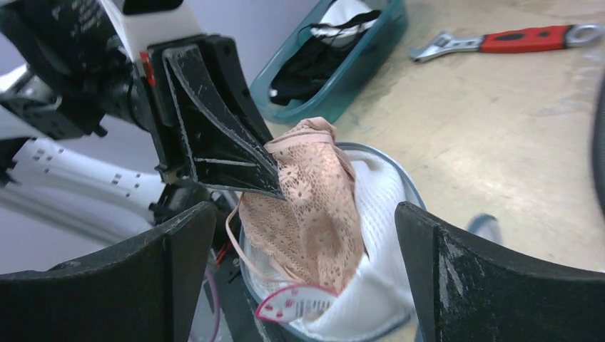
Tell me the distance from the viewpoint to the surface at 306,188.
About 19.7 centimeters.
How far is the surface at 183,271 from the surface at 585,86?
About 45.1 centimeters.
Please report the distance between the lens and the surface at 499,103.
About 39.9 centimeters.
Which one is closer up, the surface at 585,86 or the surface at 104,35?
The surface at 104,35.
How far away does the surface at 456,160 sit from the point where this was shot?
About 39.3 centimeters.
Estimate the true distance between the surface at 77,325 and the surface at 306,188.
About 14.5 centimeters.
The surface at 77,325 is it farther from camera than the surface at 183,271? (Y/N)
N.
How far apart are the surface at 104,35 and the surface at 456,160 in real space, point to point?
About 38.6 centimeters.
